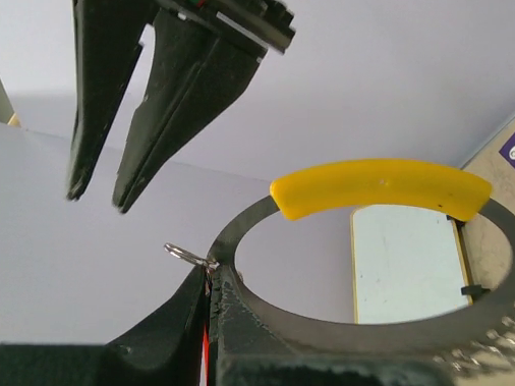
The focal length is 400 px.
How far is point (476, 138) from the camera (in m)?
0.77
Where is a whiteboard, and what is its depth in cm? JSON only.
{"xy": [406, 250], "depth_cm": 76.1}
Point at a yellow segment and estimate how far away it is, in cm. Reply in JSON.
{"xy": [449, 190], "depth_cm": 13.7}
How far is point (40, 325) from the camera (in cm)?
67.4
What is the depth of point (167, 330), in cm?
8.5
